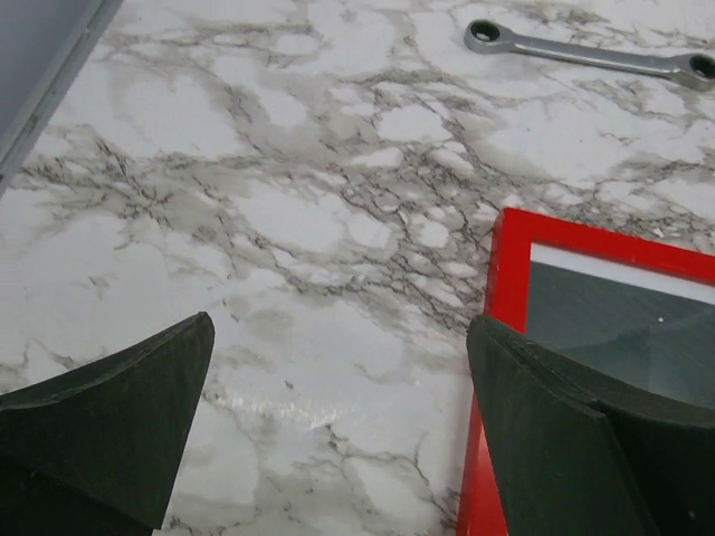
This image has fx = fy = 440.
Input: Could you estimate how much farther the point at (x=129, y=108) is from the camera than the point at (x=32, y=325)? [mm] Digits only.
Output: 70
Input: does the camera sit more than 500 millimetres from the point at (x=561, y=318)
True or false?
Output: false
Input: Guess how far the point at (x=53, y=231) is from the lens. [mm] Digits only.
Output: 284
Input: What's the z-distance of the point at (x=686, y=281) from the camera? [mm] Digits only.
Output: 304
Input: How far off is the point at (x=354, y=251) from whoever took this picture? [mm] Digits only.
Output: 296
Input: So how far away from us is the point at (x=389, y=323) in this picture? [mm] Digits only.
Output: 278
Input: how far between the point at (x=32, y=325) and the point at (x=389, y=323)
[mm] Digits only.
Output: 215
